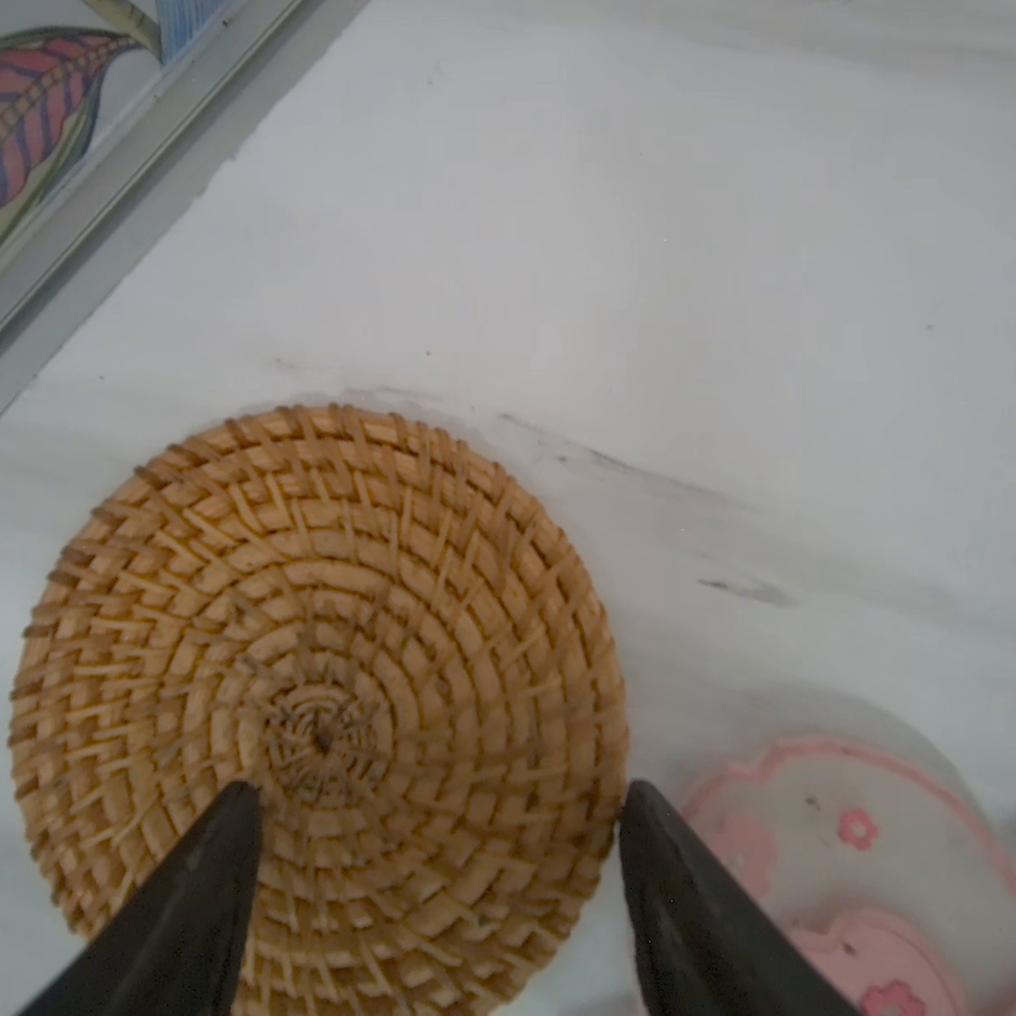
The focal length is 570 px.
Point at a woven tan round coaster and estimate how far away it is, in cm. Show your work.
Position in the image: (317, 619)
Opposite edges: (13, 715), (623, 706)
Apparent size = √((623 − 13)² + (715 − 706)²) = 610 px
Physical size ≈ 10.4 cm
Depth = focal length × physical size ÷ apparent size = 570 × 10.4 ÷ 610 = 9.7 cm
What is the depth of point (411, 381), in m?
0.106
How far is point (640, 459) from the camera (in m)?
0.105
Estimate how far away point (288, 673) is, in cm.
9.9
